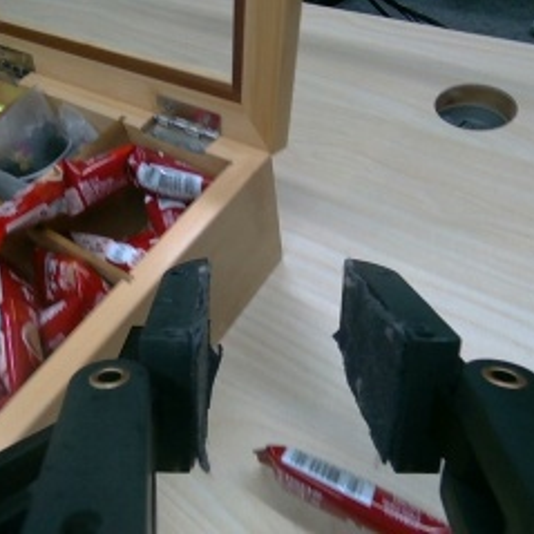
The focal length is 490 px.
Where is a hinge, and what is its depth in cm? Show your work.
Location: (184, 126)
Endpoints: (178, 143), (192, 106)
Span in pixels = sqrt((192 - 178)**2 + (143 - 106)**2) = 40 px
True span ~ 1.9 cm
Depth = focal length * true span / span in pixels = 490 * 1.9 / 40 = 23.3 cm
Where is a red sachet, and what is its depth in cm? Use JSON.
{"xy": [331, 488], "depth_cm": 17.2}
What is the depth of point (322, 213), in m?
0.28
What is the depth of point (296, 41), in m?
0.19
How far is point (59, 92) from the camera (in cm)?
25.8
